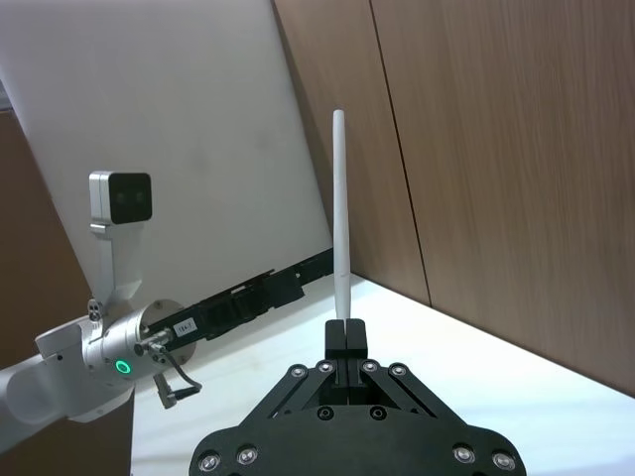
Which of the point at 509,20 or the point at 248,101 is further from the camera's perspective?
the point at 248,101

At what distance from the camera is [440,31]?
46.9 centimetres

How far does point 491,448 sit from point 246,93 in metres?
0.87

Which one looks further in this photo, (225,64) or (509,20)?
(225,64)

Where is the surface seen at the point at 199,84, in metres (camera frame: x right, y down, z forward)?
(-0.252, -0.323, 0.817)

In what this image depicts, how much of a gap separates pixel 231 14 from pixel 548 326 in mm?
822

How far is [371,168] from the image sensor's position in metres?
0.72

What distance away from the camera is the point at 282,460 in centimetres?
9.6

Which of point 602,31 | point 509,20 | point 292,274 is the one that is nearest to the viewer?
point 292,274

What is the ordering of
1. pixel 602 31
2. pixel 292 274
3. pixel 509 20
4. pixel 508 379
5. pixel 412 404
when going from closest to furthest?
1. pixel 412 404
2. pixel 292 274
3. pixel 602 31
4. pixel 509 20
5. pixel 508 379

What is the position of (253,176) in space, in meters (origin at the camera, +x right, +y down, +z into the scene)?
(-0.151, -0.143, 0.897)

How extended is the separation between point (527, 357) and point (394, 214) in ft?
1.03

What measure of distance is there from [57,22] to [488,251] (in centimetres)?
83.5

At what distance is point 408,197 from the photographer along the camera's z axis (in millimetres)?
646

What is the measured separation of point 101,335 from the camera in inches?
12.81

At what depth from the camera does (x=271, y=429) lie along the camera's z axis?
0.349 feet

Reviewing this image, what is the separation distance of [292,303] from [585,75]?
67.1 centimetres

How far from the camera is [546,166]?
1.320 ft

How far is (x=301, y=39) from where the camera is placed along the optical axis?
2.605 feet

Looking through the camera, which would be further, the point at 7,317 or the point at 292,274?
the point at 7,317

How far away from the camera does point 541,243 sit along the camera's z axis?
17.31 inches

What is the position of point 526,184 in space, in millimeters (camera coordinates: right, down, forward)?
(231, -59, 433)

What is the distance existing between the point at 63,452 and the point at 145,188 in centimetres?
89.3
